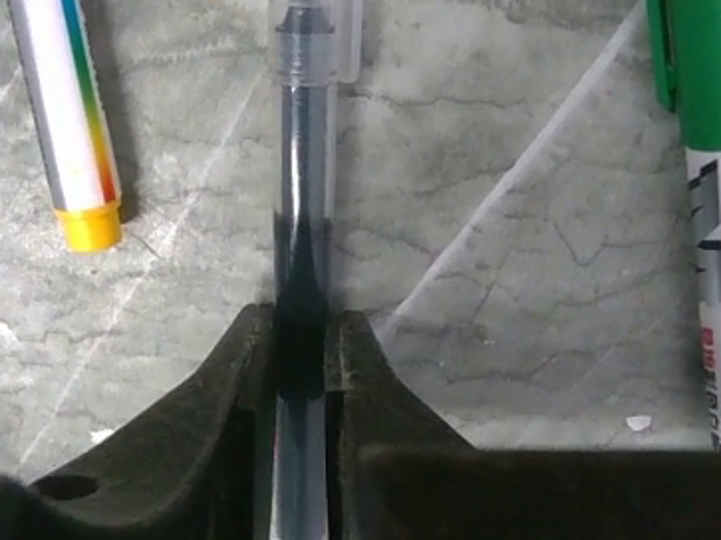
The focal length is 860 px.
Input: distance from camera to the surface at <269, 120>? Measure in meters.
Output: Its depth is about 0.138 m.
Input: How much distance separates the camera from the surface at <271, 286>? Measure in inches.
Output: Somewhere near 5.9 in.
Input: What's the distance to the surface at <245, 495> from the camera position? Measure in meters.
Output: Depth: 0.102 m.
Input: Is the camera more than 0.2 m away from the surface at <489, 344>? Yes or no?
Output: No
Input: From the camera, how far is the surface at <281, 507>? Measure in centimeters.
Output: That's 16.4 cm.
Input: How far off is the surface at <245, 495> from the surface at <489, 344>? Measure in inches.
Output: I get 2.5 in.
